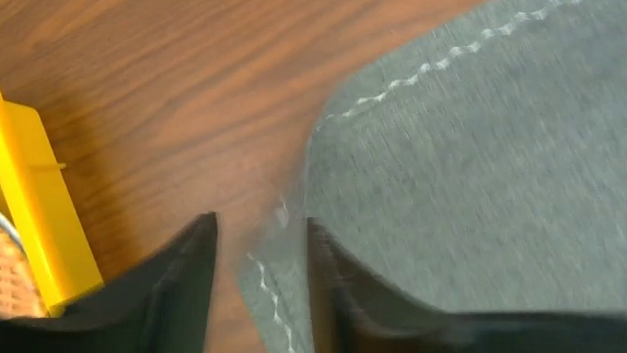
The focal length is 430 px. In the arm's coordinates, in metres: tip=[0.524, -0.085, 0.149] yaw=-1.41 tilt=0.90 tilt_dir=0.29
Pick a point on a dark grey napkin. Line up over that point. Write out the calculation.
Dark grey napkin: pixel (465, 168)
Spot straight below the gripper: (299, 202)
Gap right in the picture ≈ 0.103 m
Gap up in the picture ≈ 0.021 m
Picture right, in the arm's axes = (cos(yaw), sin(yaw)) = (cos(-1.41), sin(-1.41)) = (0.160, -0.987)
Picture up, in the arm's axes = (-sin(yaw), cos(yaw)) = (0.987, 0.160)
Move = gap right × picture right + gap up × picture up = 0.103 × (0.160, -0.987) + 0.021 × (0.987, 0.160) = (0.037, -0.098) m
Goal = tip + move = (0.524, -0.085) + (0.037, -0.098) = (0.561, -0.183) m
Distance to move = √(0.037² + (-0.098)²) = 0.105 m
Lined up to begin with (within 0.02 m)? 0.105 ≥ 0.02, so no
